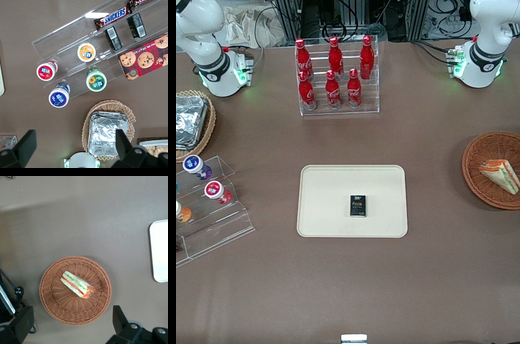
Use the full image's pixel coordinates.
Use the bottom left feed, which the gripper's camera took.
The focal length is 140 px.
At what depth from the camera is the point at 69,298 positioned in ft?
1.98

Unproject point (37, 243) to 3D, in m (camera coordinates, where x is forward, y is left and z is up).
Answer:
(0.592, 0.198, 0.070)

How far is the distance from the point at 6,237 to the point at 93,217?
37.9 cm

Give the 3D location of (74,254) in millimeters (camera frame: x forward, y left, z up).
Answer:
(591, 41, 25)

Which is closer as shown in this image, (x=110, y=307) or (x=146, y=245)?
(x=146, y=245)

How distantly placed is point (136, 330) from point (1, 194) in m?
0.69

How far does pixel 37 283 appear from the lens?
611 millimetres

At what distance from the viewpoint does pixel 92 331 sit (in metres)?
0.63

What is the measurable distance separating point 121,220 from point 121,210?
1.63 inches

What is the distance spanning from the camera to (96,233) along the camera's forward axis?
578 mm

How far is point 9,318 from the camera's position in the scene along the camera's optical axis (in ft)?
1.95

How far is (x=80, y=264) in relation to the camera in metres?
0.57

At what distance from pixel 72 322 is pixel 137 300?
306 millimetres

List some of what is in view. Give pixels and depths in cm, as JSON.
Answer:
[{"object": "basket", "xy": [49, 298], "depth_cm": 58.2}]

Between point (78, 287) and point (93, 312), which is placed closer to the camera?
point (78, 287)

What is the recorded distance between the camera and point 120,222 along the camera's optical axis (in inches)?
22.38

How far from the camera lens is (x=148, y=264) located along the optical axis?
1.915 feet
